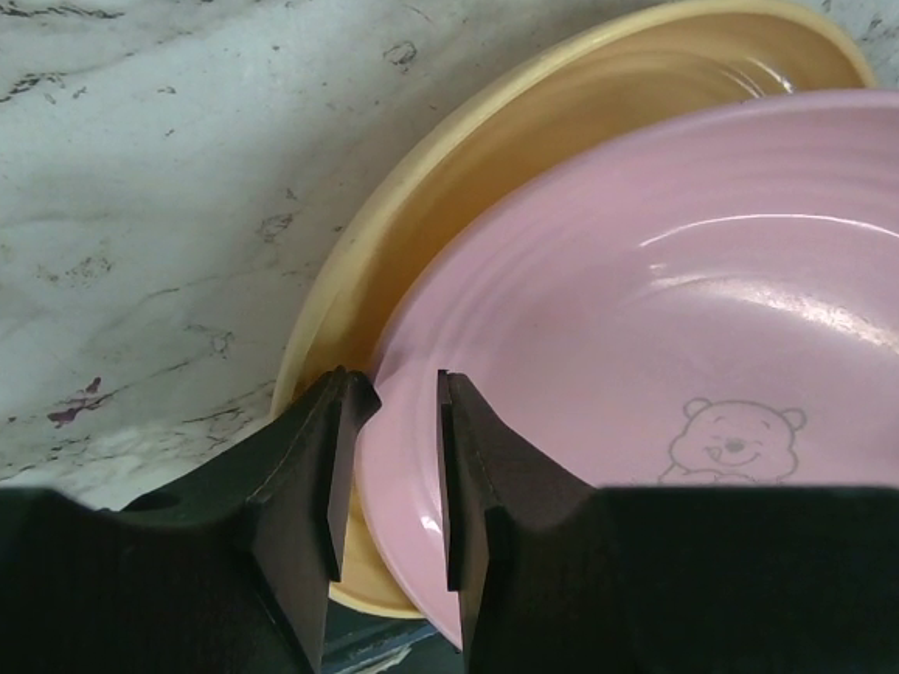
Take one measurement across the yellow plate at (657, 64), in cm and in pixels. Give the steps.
Physical size ~ 12.2 cm
Edge pixels: (311, 291), (811, 11)
Size in the image = sqrt((811 - 311)**2 + (291 - 11)**2) = 573 px
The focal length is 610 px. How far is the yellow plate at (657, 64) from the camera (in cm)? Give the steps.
Distance from the camera = focal length * physical size / size in the image = 610 * 12.2 / 573 = 13.0 cm
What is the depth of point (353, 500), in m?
0.172
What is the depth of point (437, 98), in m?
0.133
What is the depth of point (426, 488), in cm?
18.1
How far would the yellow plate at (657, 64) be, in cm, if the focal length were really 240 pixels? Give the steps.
Distance from the camera = focal length * physical size / size in the image = 240 * 12.2 / 573 = 5.1 cm
